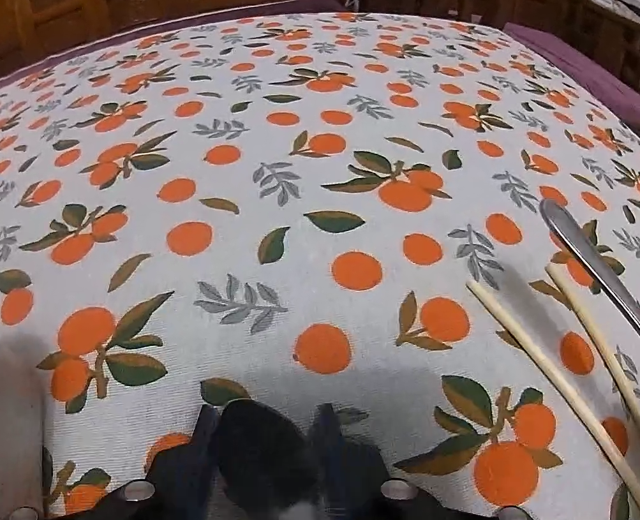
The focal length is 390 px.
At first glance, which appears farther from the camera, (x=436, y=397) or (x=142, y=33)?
(x=142, y=33)

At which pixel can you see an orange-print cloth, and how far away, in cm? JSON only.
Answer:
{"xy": [269, 172], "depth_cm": 21.1}

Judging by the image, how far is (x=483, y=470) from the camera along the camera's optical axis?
11.4cm

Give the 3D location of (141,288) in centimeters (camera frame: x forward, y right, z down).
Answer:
(15.8, -7.7, 1.1)

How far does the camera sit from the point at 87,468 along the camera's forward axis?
106 mm

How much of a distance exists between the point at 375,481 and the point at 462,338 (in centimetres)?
8.3

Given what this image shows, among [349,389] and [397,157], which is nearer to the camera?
[349,389]

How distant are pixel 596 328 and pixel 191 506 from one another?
186 millimetres

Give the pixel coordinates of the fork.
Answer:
(619,293)

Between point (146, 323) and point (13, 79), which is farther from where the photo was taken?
point (13, 79)

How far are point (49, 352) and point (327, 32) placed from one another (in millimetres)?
413

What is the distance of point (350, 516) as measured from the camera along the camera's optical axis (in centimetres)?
6.9

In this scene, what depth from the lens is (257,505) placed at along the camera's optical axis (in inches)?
4.11

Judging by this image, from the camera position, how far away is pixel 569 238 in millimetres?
110

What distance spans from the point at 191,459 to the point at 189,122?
22.9 centimetres

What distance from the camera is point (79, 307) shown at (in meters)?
0.15

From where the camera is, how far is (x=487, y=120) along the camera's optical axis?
27.1 cm

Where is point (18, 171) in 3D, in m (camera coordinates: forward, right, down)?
(0.225, -0.219, -0.077)

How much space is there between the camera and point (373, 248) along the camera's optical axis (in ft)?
0.58
